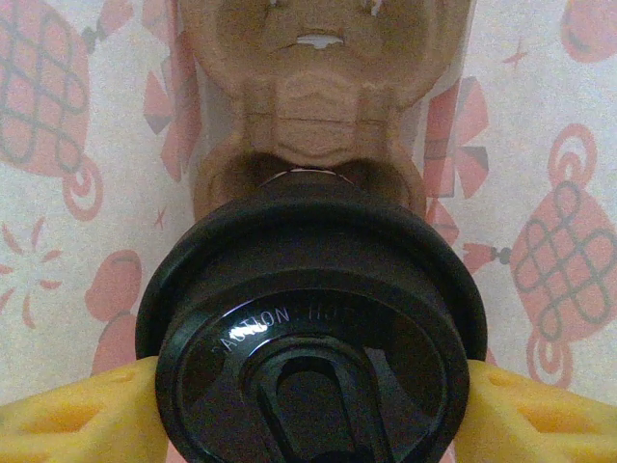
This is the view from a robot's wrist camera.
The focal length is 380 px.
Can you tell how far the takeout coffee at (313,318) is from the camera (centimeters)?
Close to 7.3 centimetres.
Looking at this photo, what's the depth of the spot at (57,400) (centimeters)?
Somewhere near 7.1 centimetres.
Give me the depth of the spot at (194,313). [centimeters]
Looks like 7.2 centimetres.
